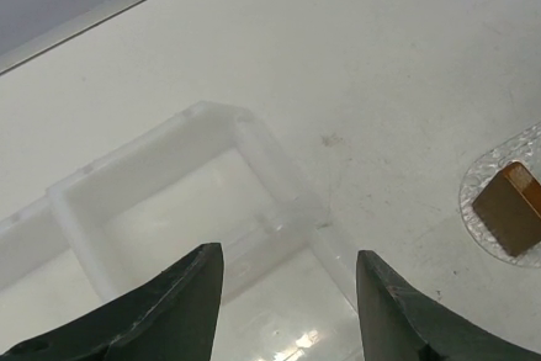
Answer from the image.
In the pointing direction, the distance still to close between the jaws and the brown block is 151 mm.
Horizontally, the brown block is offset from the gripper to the right.
